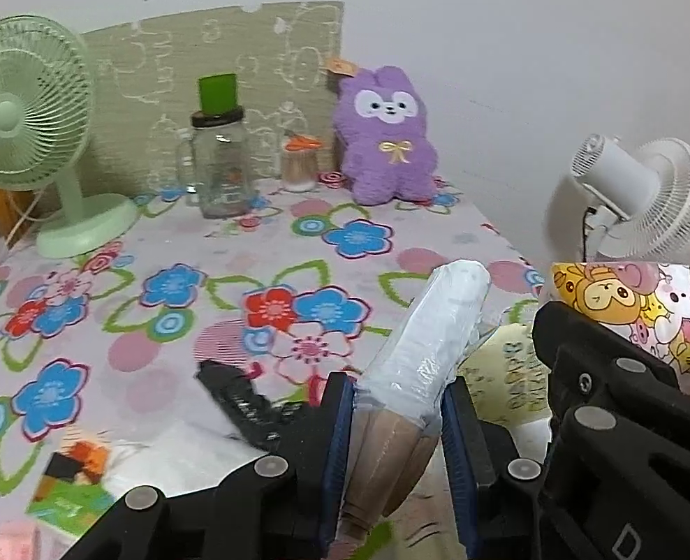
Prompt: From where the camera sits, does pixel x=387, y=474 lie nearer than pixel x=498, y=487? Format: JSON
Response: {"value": false}

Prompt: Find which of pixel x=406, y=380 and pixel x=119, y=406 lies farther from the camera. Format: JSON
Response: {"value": "pixel x=119, y=406"}

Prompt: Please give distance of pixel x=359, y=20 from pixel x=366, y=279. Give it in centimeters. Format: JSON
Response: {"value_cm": 42.2}

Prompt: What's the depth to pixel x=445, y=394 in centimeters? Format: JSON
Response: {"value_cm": 10.4}

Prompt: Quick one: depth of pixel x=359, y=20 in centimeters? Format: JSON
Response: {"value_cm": 57.6}

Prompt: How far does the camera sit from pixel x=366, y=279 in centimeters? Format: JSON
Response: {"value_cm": 43.5}

